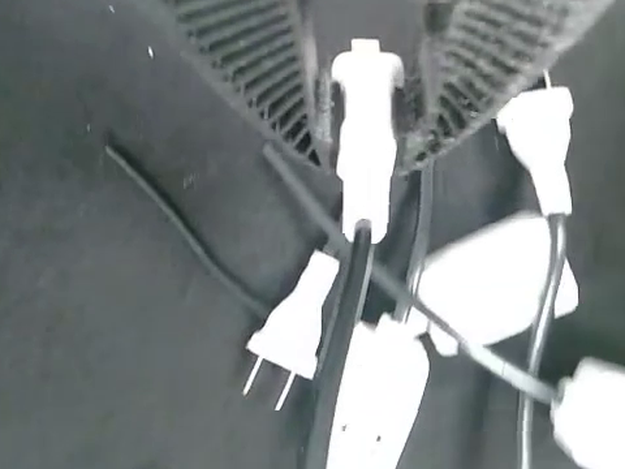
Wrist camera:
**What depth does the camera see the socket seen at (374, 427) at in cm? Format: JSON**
{"value_cm": 18.7}

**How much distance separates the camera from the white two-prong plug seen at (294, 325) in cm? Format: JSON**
{"value_cm": 19.1}

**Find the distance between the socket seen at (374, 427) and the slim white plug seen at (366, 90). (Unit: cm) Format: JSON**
{"value_cm": 11.0}

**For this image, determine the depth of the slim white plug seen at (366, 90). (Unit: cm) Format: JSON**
{"value_cm": 12.8}

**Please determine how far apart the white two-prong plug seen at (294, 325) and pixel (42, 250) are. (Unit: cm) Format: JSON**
{"value_cm": 9.7}

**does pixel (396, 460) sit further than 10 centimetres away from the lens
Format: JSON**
{"value": true}

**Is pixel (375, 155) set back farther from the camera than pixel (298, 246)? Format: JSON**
{"value": false}

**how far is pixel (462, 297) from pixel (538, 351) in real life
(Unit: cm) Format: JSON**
{"value_cm": 3.4}

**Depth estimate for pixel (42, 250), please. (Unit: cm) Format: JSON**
{"value_cm": 21.2}

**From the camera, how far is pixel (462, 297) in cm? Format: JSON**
{"value_cm": 18.2}

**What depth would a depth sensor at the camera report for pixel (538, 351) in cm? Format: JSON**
{"value_cm": 19.3}

